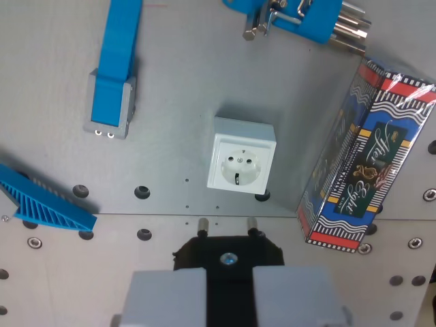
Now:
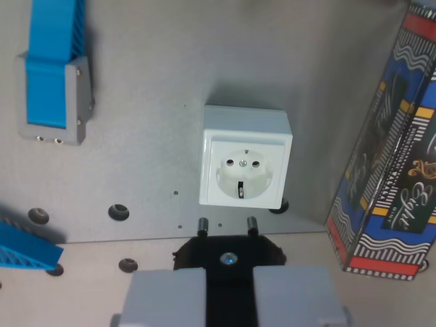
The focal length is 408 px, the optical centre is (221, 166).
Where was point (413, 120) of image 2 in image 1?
[357, 138]
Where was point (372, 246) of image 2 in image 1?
[327, 224]
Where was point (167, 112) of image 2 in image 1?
[187, 119]
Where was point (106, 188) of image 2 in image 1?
[135, 173]
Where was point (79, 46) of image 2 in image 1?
[130, 69]
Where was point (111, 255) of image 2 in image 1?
[132, 225]
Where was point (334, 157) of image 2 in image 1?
[305, 161]
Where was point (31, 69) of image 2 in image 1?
[99, 84]
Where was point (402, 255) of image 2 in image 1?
[348, 233]
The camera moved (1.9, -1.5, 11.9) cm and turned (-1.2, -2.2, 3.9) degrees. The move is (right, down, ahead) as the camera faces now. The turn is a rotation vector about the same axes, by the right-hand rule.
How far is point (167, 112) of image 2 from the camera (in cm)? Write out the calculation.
Match in image 1: (187, 119)
Lens distortion: small
With the camera's turn undone = (187, 119) rotated by (1.2, 2.2, -3.9) degrees = (199, 112)
Disparity in x = 199 - 167 = 32 px
Pixels from centre = 199 - 221 = -22 px
Depth = (focal length * move right - pixels from centre * move ahead) / disparity = (408 * 1.9 - (-22) * 11.9) / 32 = (775.2 - (-261.8)) / 32 = 1037 / 32 = 32.4 cm
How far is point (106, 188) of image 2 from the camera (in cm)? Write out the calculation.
Match in image 1: (135, 173)
Lens distortion: small
With the camera's turn undone = (135, 173) rotated by (1.2, 2.2, -3.9) degrees = (152, 170)
Disparity in x = 152 - 106 = 46 px
Pixels from centre = 152 - 221 = -69 px
Depth = (focal length * move right - pixels from centre * move ahead) / disparity = (408 * 1.9 - (-69) * 11.9) / 46 = (775.2 - (-821.1)) / 46 = 1596.3 / 46 = 34.7 cm
